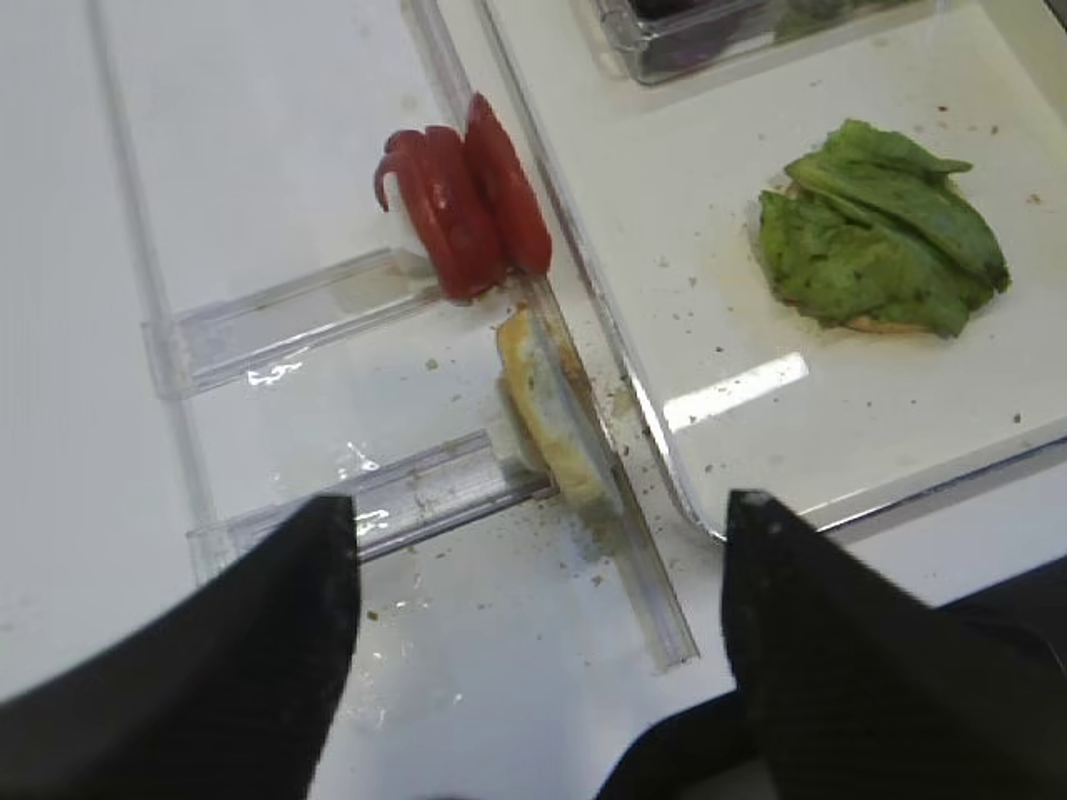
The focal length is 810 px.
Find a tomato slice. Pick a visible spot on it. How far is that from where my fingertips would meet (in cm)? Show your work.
Where the fingertips would meet: pixel (542, 549), depth ≈ 12.1 cm
Tomato slice: pixel (490, 154), depth ≈ 33.9 cm
Ahead = object depth - fingertip depth = 33.9 - 12.1 = 21.8 cm
Right of the fingertips ≈ -1.9 cm
Down from the fingertips ≈ -11.4 cm
Straight-line distance = sqrt(ahead^2 + right^2 + down^2) = sqrt(21.8^2 + (-1.9)^2 + (-11.4)^2) = 24.7 cm
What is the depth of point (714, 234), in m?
0.38
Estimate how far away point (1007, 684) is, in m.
0.07
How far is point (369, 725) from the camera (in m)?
0.33
